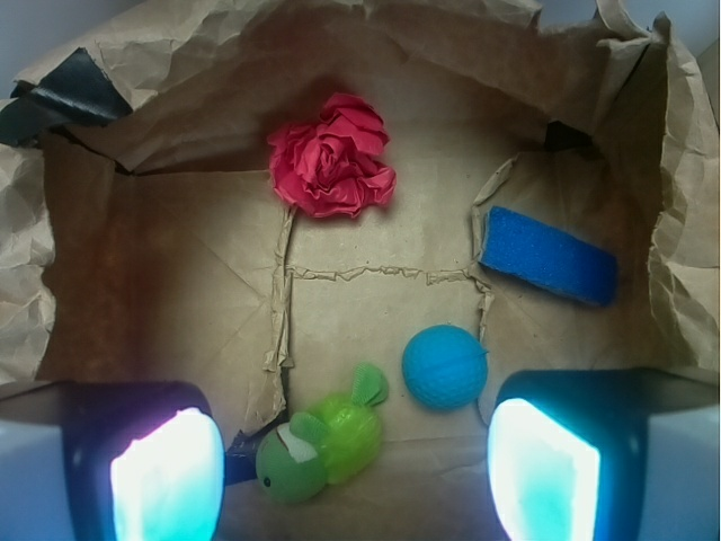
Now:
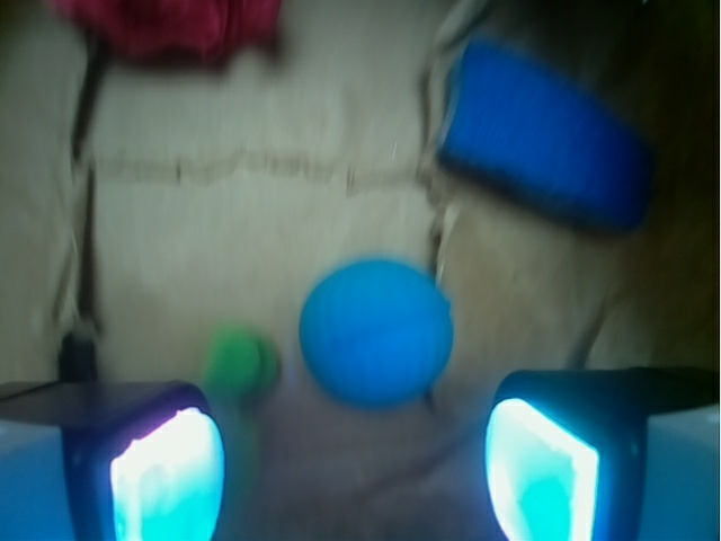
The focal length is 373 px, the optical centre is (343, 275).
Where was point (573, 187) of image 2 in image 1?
[559, 283]
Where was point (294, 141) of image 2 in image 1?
[396, 258]
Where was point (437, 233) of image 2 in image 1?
[481, 308]
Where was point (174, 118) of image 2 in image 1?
[332, 248]
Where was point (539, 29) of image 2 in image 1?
[541, 184]
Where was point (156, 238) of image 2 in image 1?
[322, 311]
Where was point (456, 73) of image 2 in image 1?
[486, 222]
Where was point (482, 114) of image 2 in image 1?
[501, 245]
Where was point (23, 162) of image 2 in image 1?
[255, 271]
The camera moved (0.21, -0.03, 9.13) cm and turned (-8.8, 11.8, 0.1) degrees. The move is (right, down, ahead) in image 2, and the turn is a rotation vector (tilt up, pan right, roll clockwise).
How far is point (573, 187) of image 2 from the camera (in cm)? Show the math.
Match in image 1: (559, 283)
Lens distortion: too large to triangulate
Depth by eye ≈ 10.0 cm
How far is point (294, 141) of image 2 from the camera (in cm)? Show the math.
Match in image 1: (396, 258)
Lens distortion: small
With the camera's turn undone = (396, 258) rotated by (8.8, -11.8, -0.1) degrees = (319, 200)
Disparity in y = 200 − 141 = 59 px
Pixels from centre = 200 − 275 = -75 px
Depth = (focal length × move down − pixels from centre × move ahead) / disparity = (373 × (-0.03) − (-75) × 9.13) / 59 = (-11.19 − (-684.75)) / 59 = 673.56 / 59 = 11.4 cm
